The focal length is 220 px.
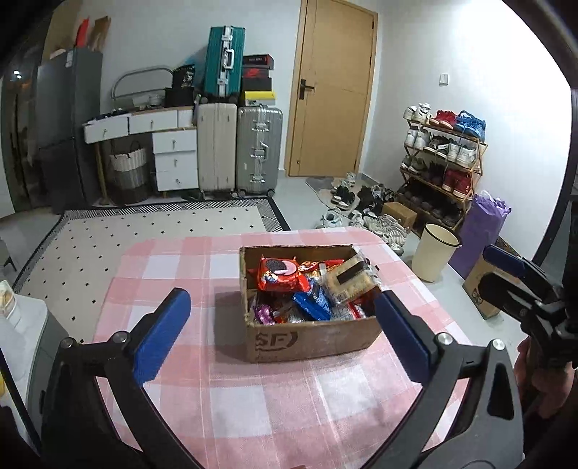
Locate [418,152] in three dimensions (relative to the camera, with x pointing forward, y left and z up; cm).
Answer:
(177.4, -130.5, 70.6)

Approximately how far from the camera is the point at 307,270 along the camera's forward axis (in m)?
0.378

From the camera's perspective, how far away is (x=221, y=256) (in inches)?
20.75

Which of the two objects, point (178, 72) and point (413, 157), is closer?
point (178, 72)

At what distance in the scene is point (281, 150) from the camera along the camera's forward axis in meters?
2.511

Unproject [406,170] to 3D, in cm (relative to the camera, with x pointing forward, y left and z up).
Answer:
(175.0, -112.6, 50.7)

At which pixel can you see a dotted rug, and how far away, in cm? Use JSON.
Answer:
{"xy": [144, 231], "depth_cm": 137.6}

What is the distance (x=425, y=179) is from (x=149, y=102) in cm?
256.7

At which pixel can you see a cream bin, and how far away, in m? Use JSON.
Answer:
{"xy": [433, 256], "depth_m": 1.146}

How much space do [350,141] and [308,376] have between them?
2926 millimetres

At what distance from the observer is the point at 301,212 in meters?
1.858

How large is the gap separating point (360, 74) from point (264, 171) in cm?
191.4

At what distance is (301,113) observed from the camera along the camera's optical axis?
2332mm

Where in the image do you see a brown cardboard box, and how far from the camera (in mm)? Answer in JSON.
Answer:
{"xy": [310, 339], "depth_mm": 274}

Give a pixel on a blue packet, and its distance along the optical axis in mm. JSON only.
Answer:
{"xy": [312, 306], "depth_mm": 312}

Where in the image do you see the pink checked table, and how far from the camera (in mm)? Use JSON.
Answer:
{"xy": [274, 403], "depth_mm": 248}

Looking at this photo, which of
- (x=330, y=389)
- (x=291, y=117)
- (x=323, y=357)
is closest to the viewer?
(x=330, y=389)

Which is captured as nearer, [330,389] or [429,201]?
[330,389]

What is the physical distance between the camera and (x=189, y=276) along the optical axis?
17.86 inches

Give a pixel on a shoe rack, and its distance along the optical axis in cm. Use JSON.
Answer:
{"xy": [441, 166], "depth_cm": 151.3}

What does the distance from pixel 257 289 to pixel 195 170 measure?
1672mm

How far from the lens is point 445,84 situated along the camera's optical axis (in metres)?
1.405

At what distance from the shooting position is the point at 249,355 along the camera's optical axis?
287 mm
